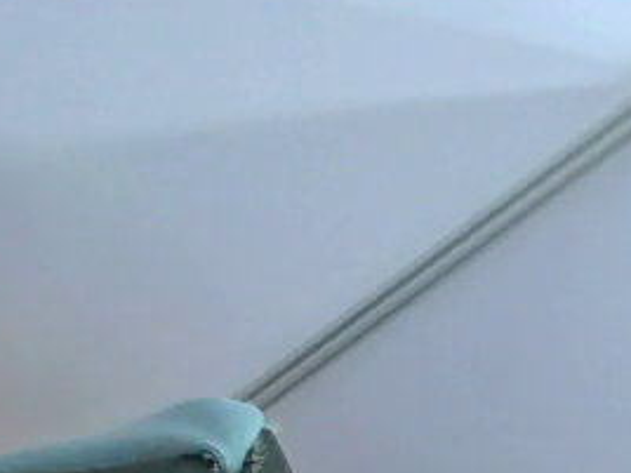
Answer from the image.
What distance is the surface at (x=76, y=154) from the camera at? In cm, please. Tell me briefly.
The surface at (x=76, y=154) sits 76 cm from the camera.
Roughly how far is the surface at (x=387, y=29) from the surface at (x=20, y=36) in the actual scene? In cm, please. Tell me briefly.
The distance from the surface at (x=387, y=29) to the surface at (x=20, y=36) is 31 cm.
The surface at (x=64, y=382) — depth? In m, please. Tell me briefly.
In this image, the depth of the surface at (x=64, y=382) is roughly 0.97 m.
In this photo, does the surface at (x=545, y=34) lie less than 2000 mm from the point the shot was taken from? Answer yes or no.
Yes
